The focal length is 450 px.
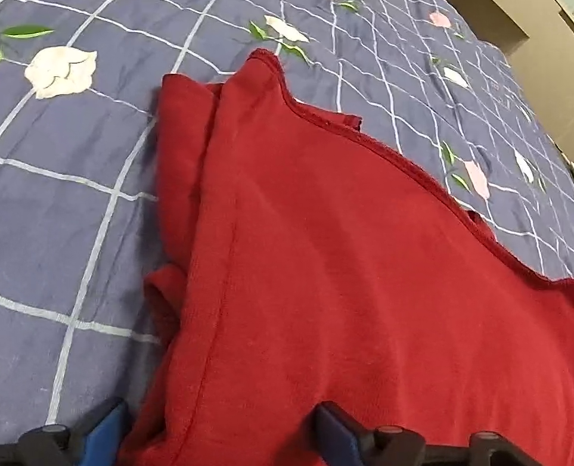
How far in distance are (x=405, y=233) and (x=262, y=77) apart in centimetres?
13.1

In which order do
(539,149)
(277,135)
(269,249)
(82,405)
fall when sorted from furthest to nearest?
(539,149)
(277,135)
(269,249)
(82,405)

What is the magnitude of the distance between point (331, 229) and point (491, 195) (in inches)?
12.88

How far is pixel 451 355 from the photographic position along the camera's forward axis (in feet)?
0.773

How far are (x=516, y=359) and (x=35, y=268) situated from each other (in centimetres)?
29.7

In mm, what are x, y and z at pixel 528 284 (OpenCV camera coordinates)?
(218, 37, 352)

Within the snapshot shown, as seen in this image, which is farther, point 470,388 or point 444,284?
point 444,284

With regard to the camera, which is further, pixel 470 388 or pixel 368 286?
pixel 470 388

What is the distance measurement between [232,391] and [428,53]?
0.654 meters

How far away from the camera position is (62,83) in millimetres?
209

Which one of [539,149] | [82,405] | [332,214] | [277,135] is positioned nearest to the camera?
[82,405]

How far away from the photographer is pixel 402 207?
0.925 feet

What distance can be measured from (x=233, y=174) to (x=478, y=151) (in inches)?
16.48

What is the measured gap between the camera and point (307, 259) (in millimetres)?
191

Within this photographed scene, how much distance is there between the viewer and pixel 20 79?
195 mm

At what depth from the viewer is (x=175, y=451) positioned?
0.113 metres

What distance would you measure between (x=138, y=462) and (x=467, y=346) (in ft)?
0.679

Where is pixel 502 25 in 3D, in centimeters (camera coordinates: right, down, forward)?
(82.8, -80.0, 139.0)

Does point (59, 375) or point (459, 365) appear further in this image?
point (459, 365)

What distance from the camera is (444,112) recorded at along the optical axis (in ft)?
1.688

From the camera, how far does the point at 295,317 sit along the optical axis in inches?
6.34

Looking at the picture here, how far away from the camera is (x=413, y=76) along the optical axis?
20.71 inches

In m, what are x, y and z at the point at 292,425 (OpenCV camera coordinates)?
(0.003, 0.062, 0.135)
